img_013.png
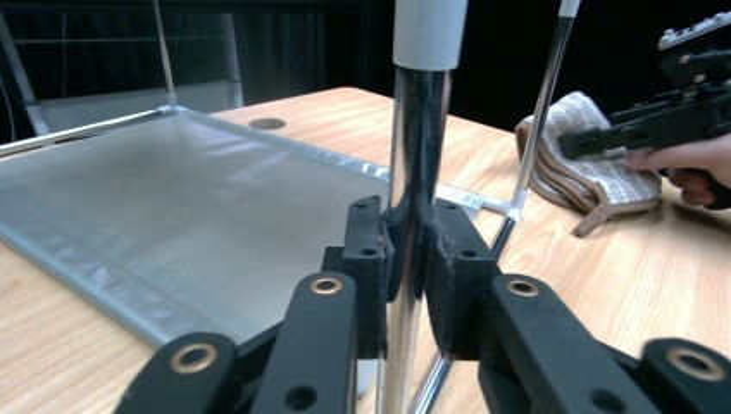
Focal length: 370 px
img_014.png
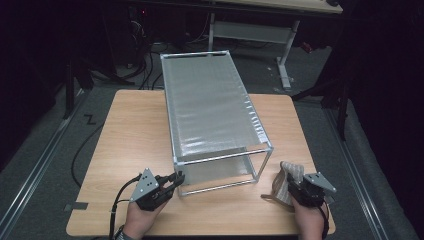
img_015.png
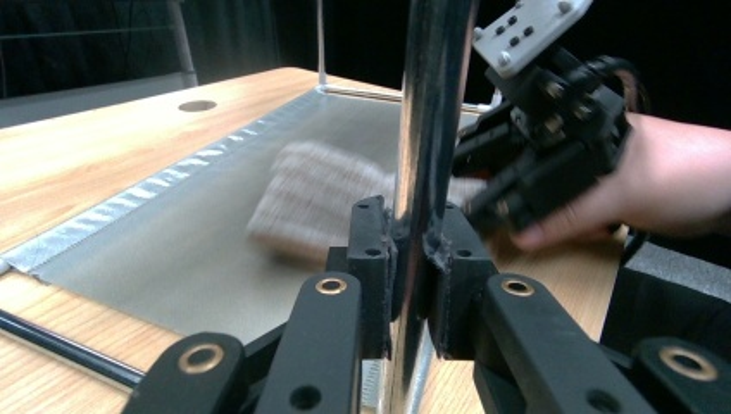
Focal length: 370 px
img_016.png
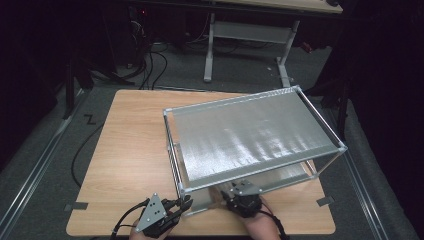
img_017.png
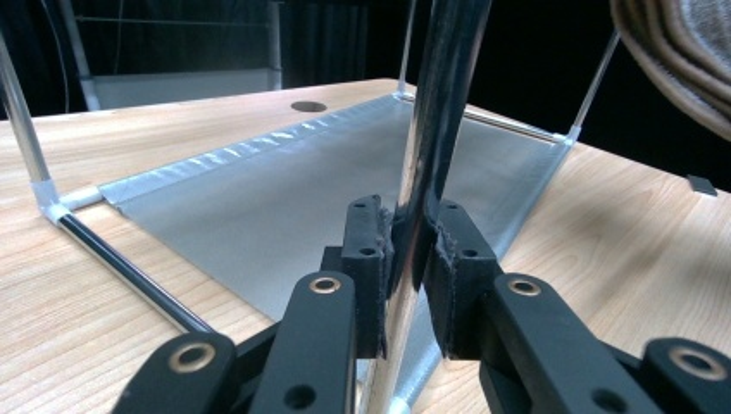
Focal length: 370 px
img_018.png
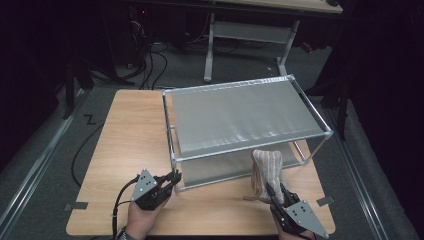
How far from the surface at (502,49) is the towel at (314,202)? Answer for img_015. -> Around 0.134 m.
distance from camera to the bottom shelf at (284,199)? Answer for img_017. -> The depth is 0.302 m.
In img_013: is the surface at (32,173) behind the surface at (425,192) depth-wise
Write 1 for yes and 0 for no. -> 1
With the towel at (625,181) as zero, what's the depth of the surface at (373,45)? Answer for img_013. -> Depth difference is 1.103 m.
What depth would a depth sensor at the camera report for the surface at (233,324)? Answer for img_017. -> 0.193 m or so.
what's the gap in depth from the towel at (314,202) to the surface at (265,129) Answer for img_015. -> The surface at (265,129) is farther by 0.206 m.
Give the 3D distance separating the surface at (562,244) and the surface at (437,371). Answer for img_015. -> That's roughly 0.152 m.
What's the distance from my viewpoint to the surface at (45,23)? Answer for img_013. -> I'd say 1.319 m.
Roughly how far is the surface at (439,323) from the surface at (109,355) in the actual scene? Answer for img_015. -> They're about 0.182 m apart.
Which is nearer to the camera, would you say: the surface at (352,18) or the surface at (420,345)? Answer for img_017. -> The surface at (420,345) is in front.
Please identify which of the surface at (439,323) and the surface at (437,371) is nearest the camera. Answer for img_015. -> Closer: the surface at (439,323)
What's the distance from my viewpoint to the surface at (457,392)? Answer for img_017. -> About 0.174 m from the camera.
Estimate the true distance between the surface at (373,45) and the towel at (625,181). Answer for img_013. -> Looks like 1.273 m.
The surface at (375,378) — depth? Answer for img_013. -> Approximately 0.192 m.
